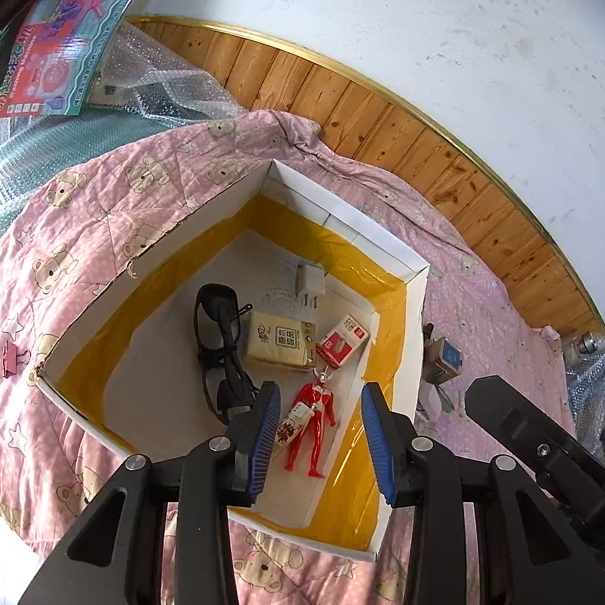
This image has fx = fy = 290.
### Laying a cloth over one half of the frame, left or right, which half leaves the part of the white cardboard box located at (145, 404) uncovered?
Right

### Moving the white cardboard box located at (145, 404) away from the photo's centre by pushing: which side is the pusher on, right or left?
Right

